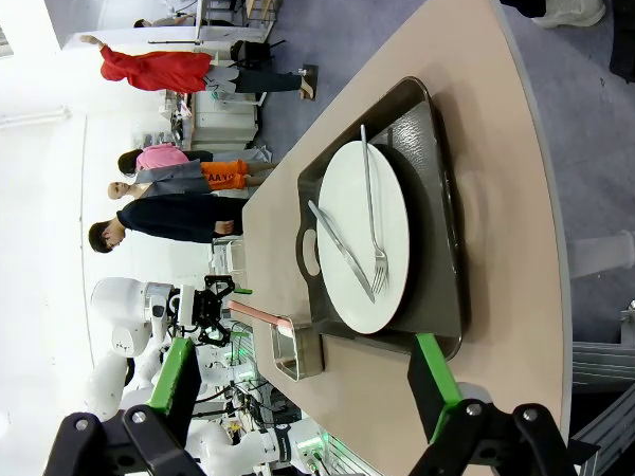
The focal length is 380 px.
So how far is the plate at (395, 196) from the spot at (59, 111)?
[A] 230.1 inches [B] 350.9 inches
[A]
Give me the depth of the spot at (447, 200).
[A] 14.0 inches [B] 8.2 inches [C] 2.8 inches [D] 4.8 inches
[A]
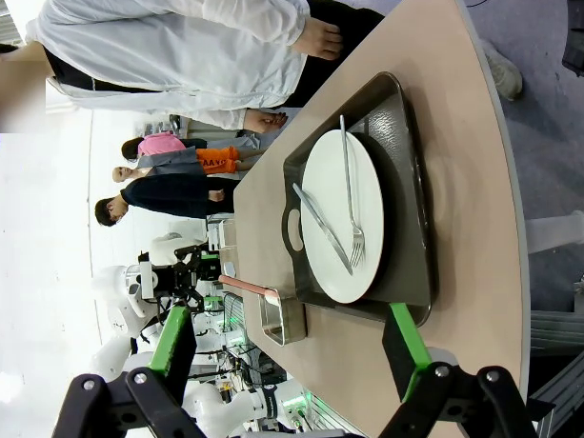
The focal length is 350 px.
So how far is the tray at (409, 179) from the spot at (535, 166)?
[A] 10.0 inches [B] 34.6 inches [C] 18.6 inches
[B]
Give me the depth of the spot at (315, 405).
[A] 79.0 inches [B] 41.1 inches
[B]
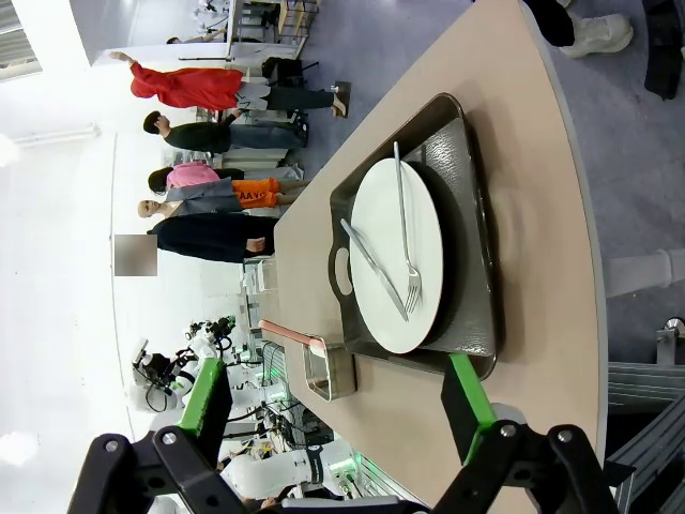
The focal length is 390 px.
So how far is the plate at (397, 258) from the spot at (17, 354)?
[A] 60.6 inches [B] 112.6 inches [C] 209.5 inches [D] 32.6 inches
[C]
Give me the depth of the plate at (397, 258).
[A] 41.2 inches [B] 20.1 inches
[B]
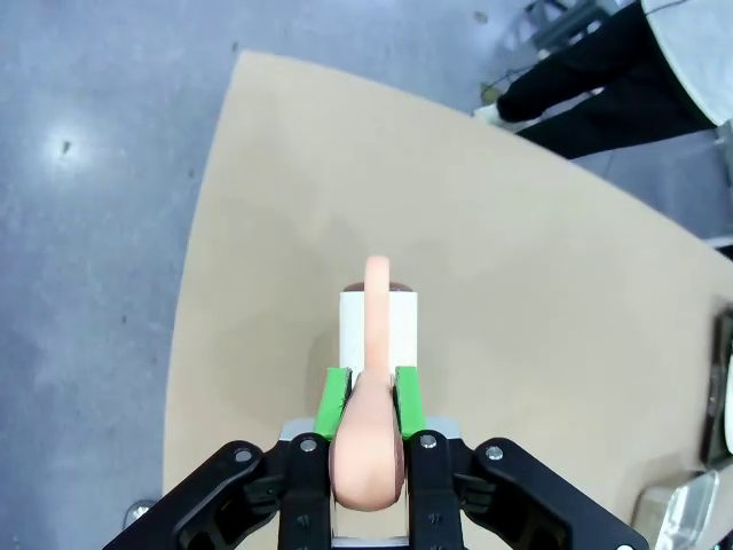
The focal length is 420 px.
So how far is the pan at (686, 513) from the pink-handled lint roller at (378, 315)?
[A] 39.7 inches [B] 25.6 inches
[B]
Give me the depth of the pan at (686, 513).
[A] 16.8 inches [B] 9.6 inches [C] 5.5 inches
[A]
